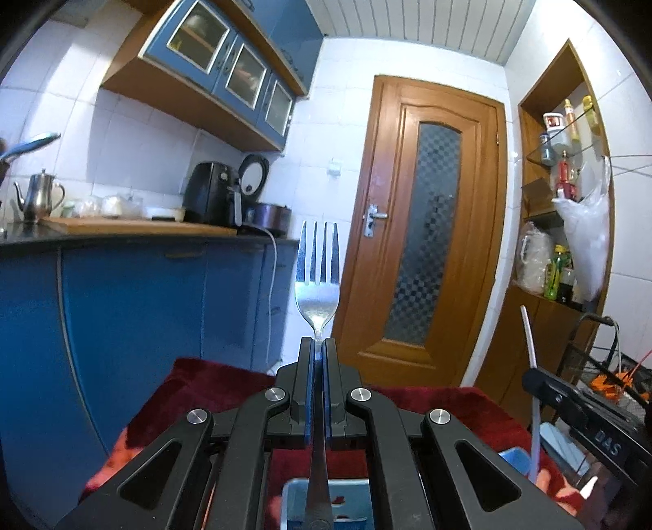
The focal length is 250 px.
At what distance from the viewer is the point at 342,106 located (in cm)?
128.5

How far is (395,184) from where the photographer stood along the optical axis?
1261mm

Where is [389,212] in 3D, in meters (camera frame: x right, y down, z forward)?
(0.369, -0.357, 1.288)

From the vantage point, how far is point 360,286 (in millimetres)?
1374

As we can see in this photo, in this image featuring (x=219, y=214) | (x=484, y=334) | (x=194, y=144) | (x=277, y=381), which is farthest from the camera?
(x=484, y=334)

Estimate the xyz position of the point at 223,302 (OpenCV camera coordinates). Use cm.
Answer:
(-35.0, 8.5, 85.9)

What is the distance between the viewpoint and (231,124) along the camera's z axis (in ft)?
3.261

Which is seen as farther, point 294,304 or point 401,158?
point 294,304

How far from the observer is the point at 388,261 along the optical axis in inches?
52.11

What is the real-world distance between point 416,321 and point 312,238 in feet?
4.377

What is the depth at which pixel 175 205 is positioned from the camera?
1068 millimetres

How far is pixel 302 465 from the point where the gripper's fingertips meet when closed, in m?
0.192

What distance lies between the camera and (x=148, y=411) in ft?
0.760

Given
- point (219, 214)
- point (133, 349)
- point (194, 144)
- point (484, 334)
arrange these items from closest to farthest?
point (133, 349) → point (219, 214) → point (194, 144) → point (484, 334)

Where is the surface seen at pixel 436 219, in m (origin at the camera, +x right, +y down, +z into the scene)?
(0.628, -0.325, 1.236)

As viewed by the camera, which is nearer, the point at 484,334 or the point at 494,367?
the point at 494,367

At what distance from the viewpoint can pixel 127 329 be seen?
1.502 ft

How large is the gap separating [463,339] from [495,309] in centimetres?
25.5

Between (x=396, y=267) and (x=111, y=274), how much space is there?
1.256m

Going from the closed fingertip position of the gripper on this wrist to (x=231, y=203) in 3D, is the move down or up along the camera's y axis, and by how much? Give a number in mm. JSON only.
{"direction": "up", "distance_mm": 352}

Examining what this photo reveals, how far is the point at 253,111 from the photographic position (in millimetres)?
994

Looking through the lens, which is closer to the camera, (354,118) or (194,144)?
(194,144)

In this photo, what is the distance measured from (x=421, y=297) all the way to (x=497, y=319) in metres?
0.470

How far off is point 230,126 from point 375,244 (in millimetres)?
985

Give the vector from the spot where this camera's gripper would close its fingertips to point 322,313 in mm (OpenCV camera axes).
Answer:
(1, -18, -7)

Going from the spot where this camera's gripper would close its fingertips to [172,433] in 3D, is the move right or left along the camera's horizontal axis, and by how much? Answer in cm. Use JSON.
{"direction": "left", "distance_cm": 4.4}

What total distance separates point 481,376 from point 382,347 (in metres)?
0.611
